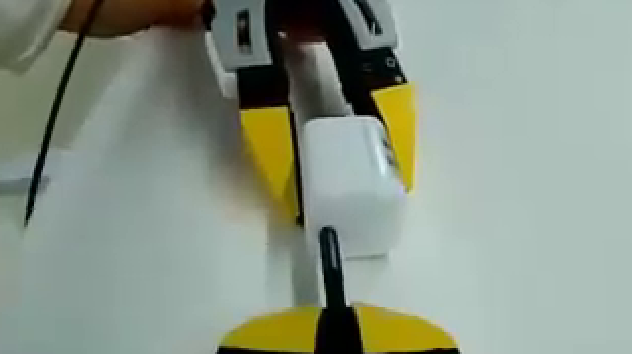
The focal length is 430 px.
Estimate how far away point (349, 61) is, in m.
0.207
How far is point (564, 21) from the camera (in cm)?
48.5
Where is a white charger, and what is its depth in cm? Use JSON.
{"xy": [351, 185], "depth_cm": 14.7}
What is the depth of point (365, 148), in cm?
15.8
